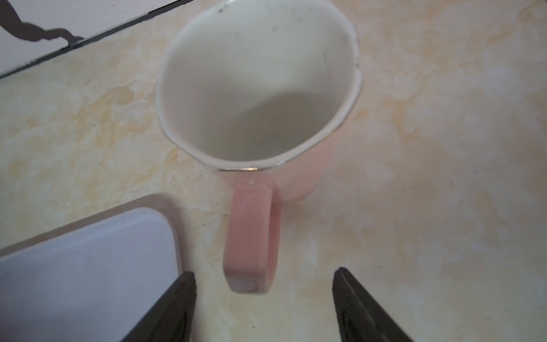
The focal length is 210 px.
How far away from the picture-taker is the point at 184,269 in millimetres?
176

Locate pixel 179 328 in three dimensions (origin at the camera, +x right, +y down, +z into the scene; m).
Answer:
(-0.036, 0.055, 0.080)

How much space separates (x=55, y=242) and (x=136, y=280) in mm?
87

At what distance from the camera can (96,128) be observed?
230mm

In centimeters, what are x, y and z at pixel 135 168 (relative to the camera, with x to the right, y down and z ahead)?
(-14.1, -0.3, 20.9)

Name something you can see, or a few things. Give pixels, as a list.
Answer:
- upright mug [257,78]

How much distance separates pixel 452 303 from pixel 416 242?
3.9cm

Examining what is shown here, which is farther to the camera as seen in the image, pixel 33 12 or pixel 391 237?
pixel 33 12

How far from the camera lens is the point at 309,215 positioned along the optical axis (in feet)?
0.58

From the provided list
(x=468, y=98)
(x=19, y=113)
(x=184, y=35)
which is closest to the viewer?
(x=184, y=35)

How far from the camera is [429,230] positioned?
0.17 meters

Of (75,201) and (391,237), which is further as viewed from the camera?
(75,201)

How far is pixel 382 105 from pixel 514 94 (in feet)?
0.34

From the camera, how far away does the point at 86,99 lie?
245 millimetres

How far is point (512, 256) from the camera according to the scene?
0.15 m

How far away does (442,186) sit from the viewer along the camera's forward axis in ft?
0.56

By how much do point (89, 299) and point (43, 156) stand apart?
0.17 m

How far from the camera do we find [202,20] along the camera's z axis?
0.10m
